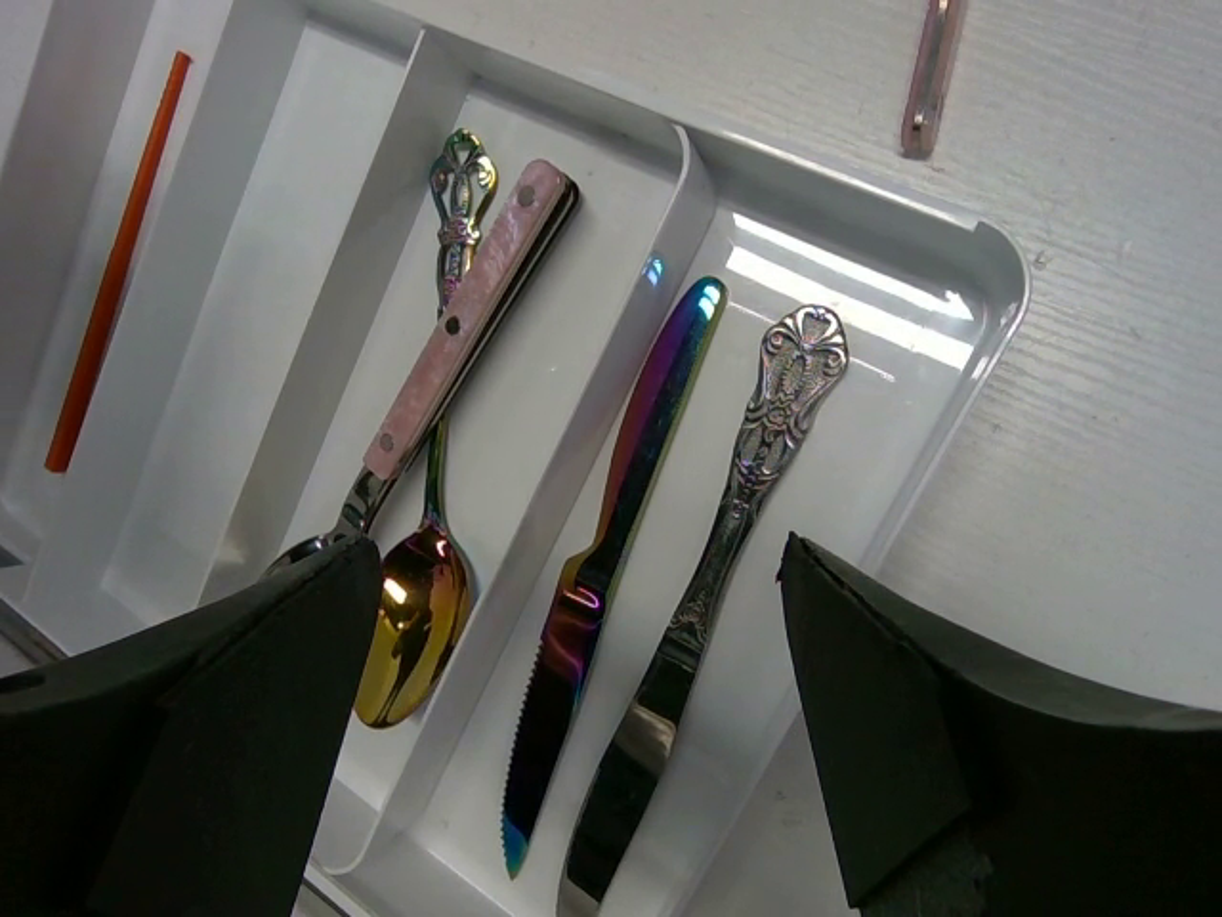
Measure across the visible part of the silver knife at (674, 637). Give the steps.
Actual size ≈ 21.0 cm
Opposite edges: (564, 880), (825, 308)
Size in pixels = √((825 - 564)² + (880 - 308)²) = 629 px
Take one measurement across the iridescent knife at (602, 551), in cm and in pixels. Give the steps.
Actual size ≈ 20.0 cm
Opposite edges: (502, 829), (701, 279)
Size in pixels = √((701 - 502)² + (829 - 279)²) = 585 px
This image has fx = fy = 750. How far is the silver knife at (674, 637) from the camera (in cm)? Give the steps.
Distance from the camera = focal length · actual size / size in pixels = 750 · 21.0 / 629 = 25.0 cm
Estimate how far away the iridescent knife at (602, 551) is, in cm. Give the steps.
Distance from the camera = focal length · actual size / size in pixels = 750 · 20.0 / 585 = 25.6 cm
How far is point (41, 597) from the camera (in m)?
0.302
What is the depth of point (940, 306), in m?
0.216
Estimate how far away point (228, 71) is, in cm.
26.8
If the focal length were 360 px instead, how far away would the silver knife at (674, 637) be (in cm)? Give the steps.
Distance from the camera = focal length · actual size / size in pixels = 360 · 21.0 / 629 = 12.0 cm
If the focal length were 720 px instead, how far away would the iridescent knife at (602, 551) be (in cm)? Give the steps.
Distance from the camera = focal length · actual size / size in pixels = 720 · 20.0 / 585 = 24.6 cm
